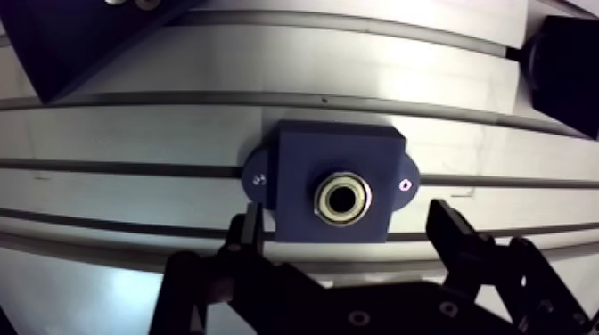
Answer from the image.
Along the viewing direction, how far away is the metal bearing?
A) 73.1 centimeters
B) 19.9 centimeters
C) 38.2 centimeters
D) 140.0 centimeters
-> B
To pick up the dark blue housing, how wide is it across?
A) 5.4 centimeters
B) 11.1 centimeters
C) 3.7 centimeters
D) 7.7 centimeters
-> D
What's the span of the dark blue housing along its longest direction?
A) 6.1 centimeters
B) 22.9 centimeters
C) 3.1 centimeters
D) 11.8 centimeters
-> D
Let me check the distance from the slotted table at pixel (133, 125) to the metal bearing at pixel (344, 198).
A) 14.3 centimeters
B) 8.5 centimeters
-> A
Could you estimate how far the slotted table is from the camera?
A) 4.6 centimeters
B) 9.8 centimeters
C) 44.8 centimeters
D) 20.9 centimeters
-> D
